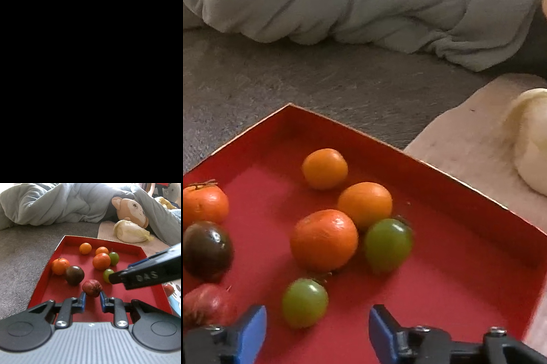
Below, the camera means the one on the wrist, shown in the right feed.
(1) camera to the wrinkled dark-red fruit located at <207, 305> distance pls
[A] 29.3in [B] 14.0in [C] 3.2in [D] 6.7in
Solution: D
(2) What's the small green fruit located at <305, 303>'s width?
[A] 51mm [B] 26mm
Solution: B
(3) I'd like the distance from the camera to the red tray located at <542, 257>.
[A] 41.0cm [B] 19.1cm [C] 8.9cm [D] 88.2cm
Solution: B
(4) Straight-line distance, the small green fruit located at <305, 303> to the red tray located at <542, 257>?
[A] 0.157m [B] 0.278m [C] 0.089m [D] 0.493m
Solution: A
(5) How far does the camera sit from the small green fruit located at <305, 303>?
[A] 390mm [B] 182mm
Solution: B
